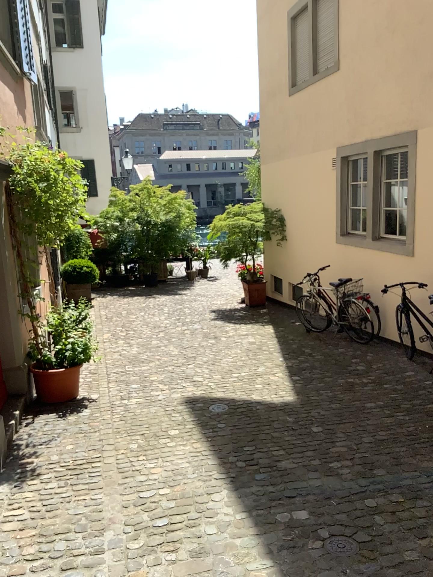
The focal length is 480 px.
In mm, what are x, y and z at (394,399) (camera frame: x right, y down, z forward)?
(1707, 1081, 4641)

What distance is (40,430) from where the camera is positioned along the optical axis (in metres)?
4.21

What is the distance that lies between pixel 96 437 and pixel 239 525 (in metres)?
1.66

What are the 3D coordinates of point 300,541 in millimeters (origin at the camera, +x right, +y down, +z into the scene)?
(457, 1408, 2668)

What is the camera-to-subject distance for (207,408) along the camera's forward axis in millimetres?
4566

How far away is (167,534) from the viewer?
2.78m

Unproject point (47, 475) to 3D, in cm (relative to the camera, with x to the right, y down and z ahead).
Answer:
(-123, 136, 347)

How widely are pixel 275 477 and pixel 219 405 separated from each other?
1351mm

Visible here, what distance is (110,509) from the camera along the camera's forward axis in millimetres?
3049

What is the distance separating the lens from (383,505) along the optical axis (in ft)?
9.71

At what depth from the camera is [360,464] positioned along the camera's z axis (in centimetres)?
348

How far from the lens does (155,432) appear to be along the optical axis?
407 cm

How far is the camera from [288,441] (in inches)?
152

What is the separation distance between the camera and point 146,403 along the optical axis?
15.4 feet
